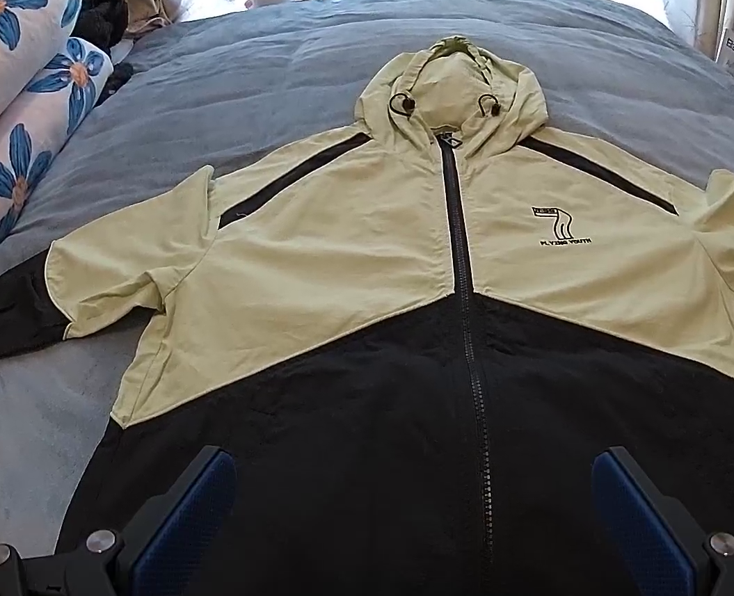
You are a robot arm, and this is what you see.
Q1. Going by depth from the camera, is the spot at pixel (319, 226) the nearer one relative to the spot at pixel (186, 163)? Answer yes or no.
A1. yes

Q2. Is the spot at pixel (356, 185) nearer to the point the photo was taken from than the spot at pixel (204, 38)? Answer yes or no.
A2. yes

Q3. Depth-wise, which is further back, the spot at pixel (166, 114) or the spot at pixel (593, 526)? Tell me briefly.
A3. The spot at pixel (166, 114), I'd say.

